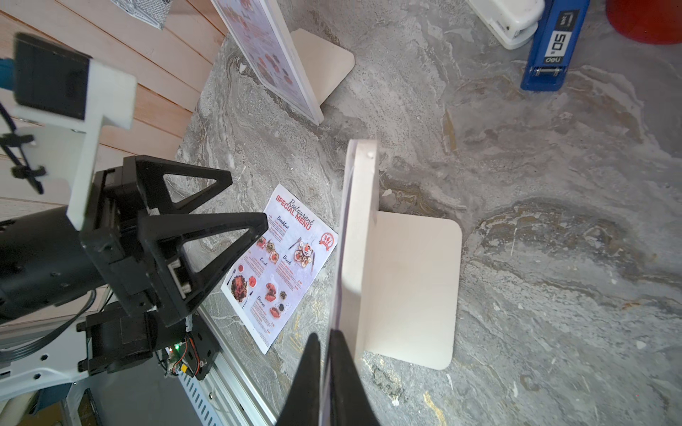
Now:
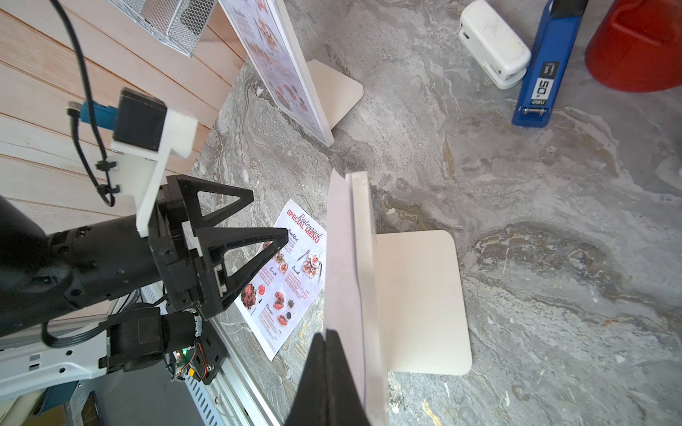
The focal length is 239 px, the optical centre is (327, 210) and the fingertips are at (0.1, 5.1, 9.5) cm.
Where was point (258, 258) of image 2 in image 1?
[231, 250]
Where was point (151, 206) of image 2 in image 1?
[86, 191]
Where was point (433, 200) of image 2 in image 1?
[432, 179]
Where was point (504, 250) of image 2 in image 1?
[511, 230]
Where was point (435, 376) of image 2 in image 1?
[437, 367]
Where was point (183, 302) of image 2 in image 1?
[139, 306]
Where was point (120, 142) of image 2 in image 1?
[28, 106]
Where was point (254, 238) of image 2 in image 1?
[223, 226]
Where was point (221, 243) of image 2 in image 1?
[176, 234]
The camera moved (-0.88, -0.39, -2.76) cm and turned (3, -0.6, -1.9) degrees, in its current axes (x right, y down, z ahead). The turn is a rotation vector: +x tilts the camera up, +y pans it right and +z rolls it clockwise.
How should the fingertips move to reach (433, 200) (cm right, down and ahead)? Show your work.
Match in image 1: (432, 179)
Lens distortion: small
Without the rotation = (432, 179) rotated by (-3, 0.6, 1.9) degrees = (435, 195)
Shift in y = 195 - 200 = -5 px, too small to triangulate
Depth ≈ 30.9 cm
Right of the camera ≈ 13.8 cm
Down from the camera ≈ -1.1 cm
From the fingertips = (right, down, depth) - fingertips = (13.8, -1.1, 30.9) - (0.1, 5.1, 9.5) = (13.7, -6.2, 21.4) cm
If I closed now, would that point be between the fingertips? no
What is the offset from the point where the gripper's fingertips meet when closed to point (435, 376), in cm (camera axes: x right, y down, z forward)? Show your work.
Match in image 1: (437, 367)
Lens distortion: small, but non-square pixels can throw off triangulation
Depth ≈ 27.3 cm
Right of the camera ≈ 12.5 cm
Down from the camera ≈ 17.8 cm
From the fingertips = (right, down, depth) - fingertips = (12.5, 17.8, 27.3) - (0.1, 5.1, 9.5) = (12.4, 12.7, 17.8) cm
If I closed now, would that point be between the fingertips? no
